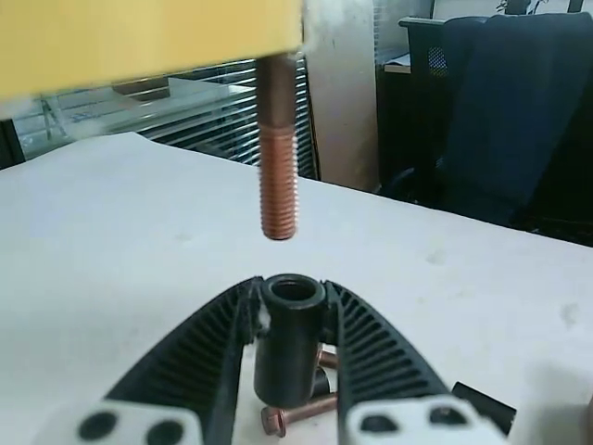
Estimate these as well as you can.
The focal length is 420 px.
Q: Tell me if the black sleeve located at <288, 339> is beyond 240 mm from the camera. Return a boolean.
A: false
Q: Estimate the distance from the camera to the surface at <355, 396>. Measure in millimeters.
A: It's about 84 mm away.
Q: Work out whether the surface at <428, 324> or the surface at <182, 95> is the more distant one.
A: That's the surface at <182, 95>.
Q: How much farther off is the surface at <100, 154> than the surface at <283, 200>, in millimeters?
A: 541 mm, approximately.
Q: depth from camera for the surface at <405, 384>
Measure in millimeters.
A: The depth is 87 mm.
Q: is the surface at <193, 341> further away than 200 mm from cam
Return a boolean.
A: false
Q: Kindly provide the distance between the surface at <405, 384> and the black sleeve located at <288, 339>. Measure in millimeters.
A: Just about 44 mm.
